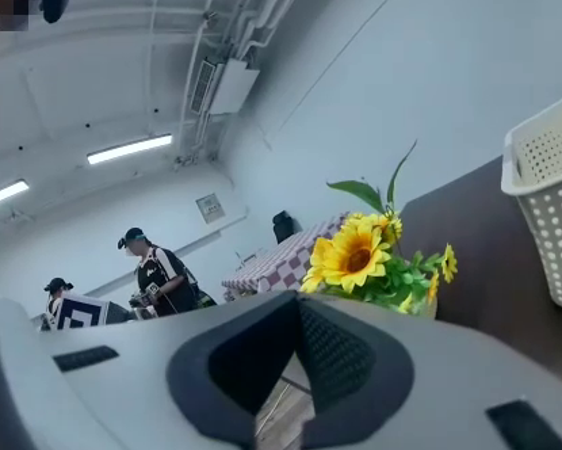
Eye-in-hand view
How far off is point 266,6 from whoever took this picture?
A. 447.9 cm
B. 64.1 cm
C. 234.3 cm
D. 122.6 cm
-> D.
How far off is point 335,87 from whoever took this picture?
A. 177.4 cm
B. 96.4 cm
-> A.
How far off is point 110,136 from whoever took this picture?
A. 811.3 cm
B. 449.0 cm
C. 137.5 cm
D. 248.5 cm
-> D.
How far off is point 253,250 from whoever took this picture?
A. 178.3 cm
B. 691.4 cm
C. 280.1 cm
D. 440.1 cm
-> D.
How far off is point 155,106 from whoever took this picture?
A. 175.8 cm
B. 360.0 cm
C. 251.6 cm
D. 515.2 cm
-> C.
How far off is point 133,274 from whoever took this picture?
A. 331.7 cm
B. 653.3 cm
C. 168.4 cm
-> A.
